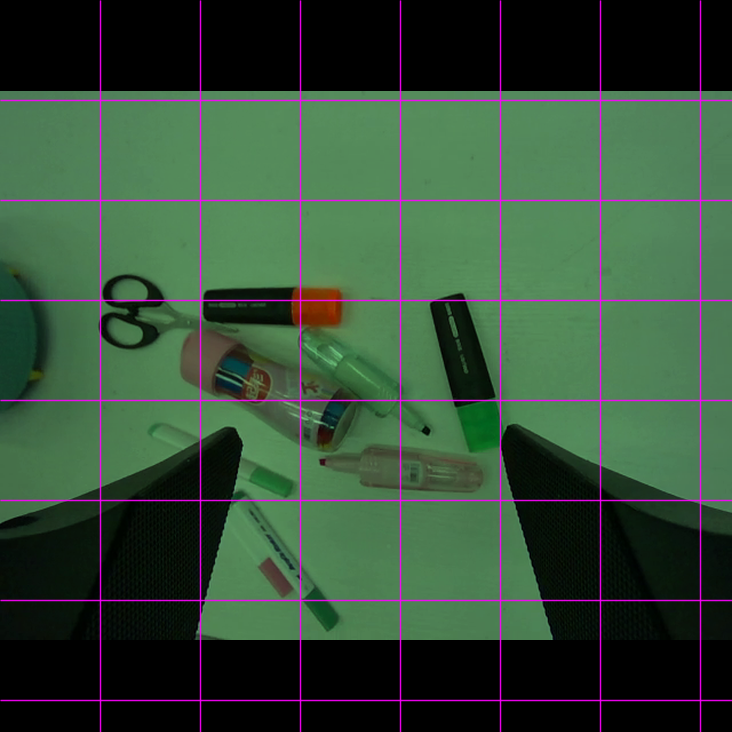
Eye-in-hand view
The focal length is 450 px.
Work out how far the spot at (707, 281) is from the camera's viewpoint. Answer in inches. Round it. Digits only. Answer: 11
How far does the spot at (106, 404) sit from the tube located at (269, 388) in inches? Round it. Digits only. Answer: 7
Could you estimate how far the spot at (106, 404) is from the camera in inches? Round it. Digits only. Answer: 14
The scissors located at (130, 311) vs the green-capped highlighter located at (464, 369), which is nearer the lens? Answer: green-capped highlighter
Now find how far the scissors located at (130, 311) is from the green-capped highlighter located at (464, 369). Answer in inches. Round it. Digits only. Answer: 10
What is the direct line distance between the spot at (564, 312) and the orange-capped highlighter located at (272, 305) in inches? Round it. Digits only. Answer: 8
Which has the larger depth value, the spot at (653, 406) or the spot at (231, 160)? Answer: spot at (231, 160)
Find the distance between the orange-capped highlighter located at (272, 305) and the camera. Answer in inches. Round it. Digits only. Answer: 13
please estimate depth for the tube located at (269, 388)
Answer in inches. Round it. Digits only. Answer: 12
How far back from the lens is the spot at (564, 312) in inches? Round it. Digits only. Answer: 12
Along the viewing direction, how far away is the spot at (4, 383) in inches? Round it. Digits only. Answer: 13
